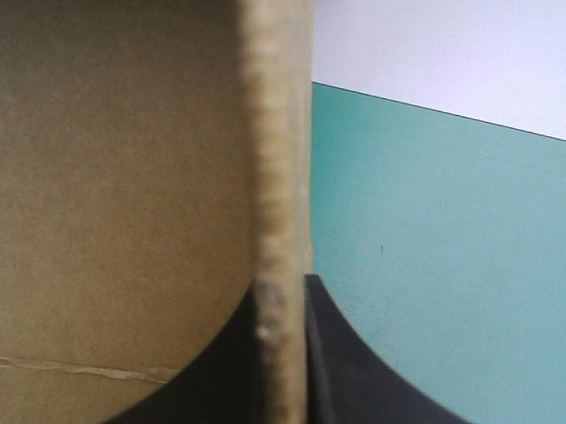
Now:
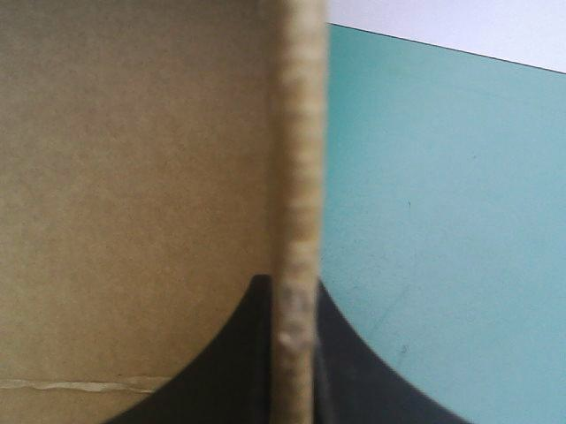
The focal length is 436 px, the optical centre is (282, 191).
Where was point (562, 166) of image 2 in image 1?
[521, 215]
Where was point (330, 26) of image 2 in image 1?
[312, 84]
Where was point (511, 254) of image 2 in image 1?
[475, 296]
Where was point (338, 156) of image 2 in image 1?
[317, 202]
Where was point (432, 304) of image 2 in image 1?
[402, 343]
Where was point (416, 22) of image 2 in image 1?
[390, 82]
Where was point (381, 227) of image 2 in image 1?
[356, 269]
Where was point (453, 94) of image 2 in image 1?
[422, 148]
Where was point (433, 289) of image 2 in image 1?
[404, 328]
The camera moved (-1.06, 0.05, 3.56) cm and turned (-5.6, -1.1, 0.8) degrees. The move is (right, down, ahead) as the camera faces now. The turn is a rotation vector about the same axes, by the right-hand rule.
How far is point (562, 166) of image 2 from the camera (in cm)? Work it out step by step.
In image 1: (521, 215)
Lens distortion: small
Without the rotation = (521, 215) rotated by (5.6, 1.1, -0.8) degrees = (532, 169)
Parallax in x = 532 - 562 = -30 px
Pixels from centre = 532 - 282 = 250 px
Depth = (focal length * move right - pixels from centre * move ahead) / parallax = (436 * (-1.06) - 250 * 3.56) / (-30) = (-462.16 - 890) / (-30) = -1352.16 / (-30) = 45.1 cm
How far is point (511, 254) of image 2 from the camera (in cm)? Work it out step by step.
In image 1: (475, 296)
Lens distortion: small
Without the rotation = (475, 296) rotated by (5.6, 1.1, -0.8) degrees = (483, 250)
Parallax in x = 483 - 511 = -28 px
Pixels from centre = 483 - 282 = 201 px
Depth = (focal length * move right - pixels from centre * move ahead) / parallax = (436 * (-1.06) - 201 * 3.56) / (-28) = (-462.16 - 715.56) / (-28) = -1177.72 / (-28) = 42.1 cm
